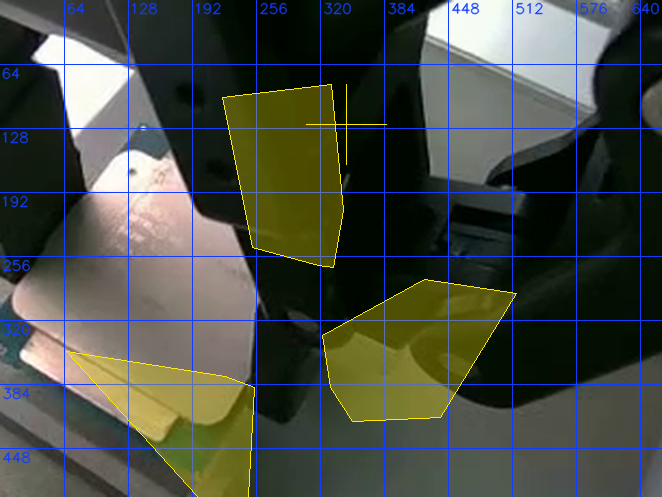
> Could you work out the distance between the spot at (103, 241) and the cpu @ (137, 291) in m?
0.01 m
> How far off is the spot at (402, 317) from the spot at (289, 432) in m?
0.06 m
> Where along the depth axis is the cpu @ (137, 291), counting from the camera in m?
0.14 m
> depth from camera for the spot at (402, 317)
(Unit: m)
0.11 m
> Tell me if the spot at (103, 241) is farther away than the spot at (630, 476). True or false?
false
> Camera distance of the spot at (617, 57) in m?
0.07 m
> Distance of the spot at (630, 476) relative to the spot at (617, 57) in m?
0.13 m
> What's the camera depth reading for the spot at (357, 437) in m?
0.17 m
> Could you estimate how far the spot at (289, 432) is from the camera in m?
0.17 m
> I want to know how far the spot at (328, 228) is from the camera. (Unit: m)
0.10 m
